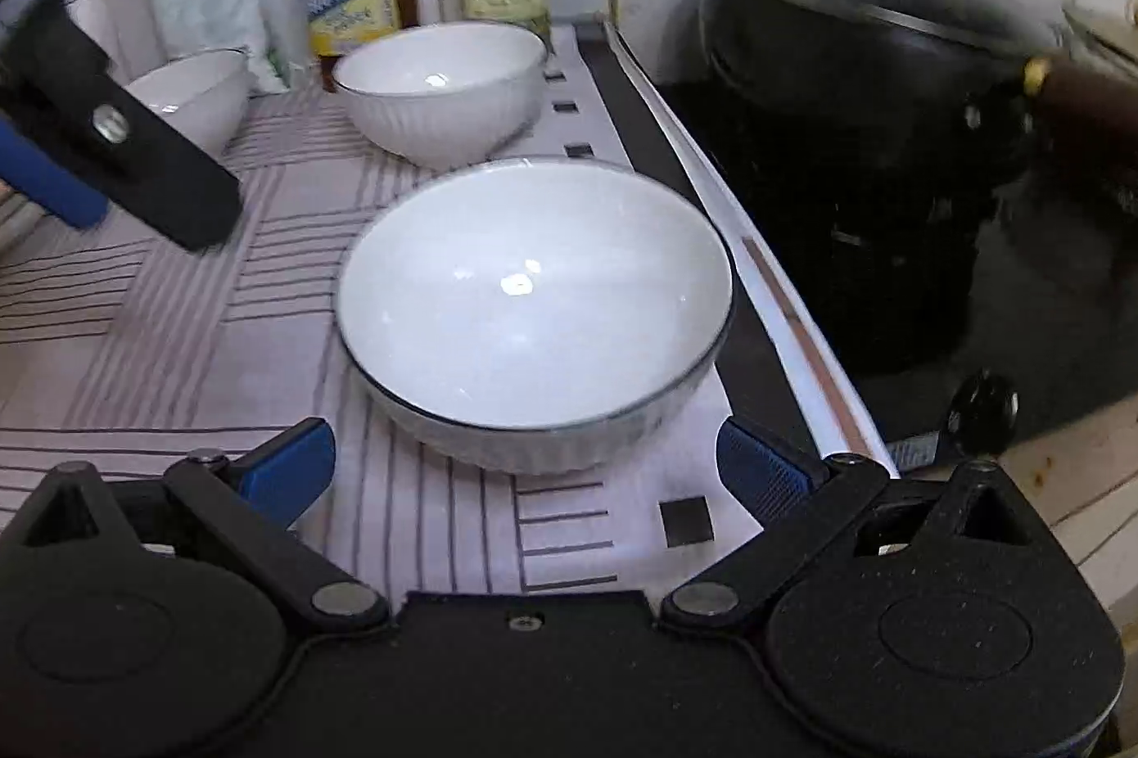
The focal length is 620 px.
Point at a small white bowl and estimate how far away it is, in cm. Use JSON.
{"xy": [439, 97], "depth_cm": 27.5}
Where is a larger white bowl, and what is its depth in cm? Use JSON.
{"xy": [530, 312], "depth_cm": 21.7}
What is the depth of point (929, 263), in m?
0.317
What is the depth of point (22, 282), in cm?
29.3
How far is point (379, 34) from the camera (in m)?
0.387
